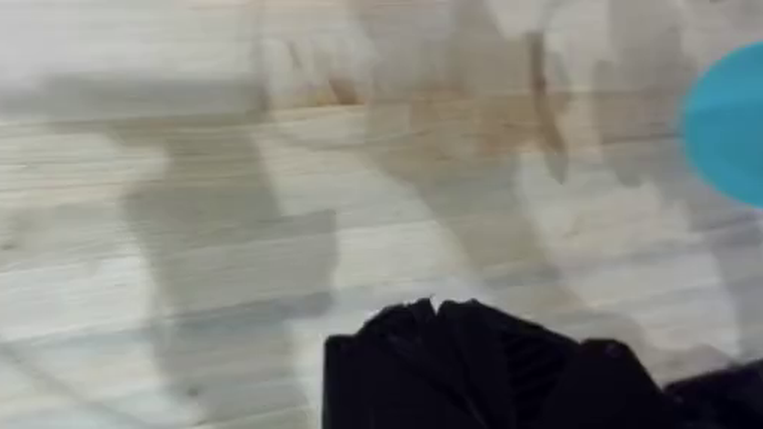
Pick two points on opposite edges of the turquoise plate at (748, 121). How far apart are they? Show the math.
Physical size ≈ 10.1 cm
Opposite edges: (736, 49), (736, 198)
Apparent size = 198 - 49 = 149 px
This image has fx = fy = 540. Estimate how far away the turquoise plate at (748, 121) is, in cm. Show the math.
Depth = focal length × physical size / apparent size = 540 × 10.1 / 149 = 36.6 cm
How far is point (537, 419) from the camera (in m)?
0.138
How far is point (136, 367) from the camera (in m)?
0.395
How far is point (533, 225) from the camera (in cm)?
46.7
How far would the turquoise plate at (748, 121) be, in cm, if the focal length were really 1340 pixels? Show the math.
Depth = focal length × physical size / apparent size = 1340 × 10.1 / 149 = 90.8 cm
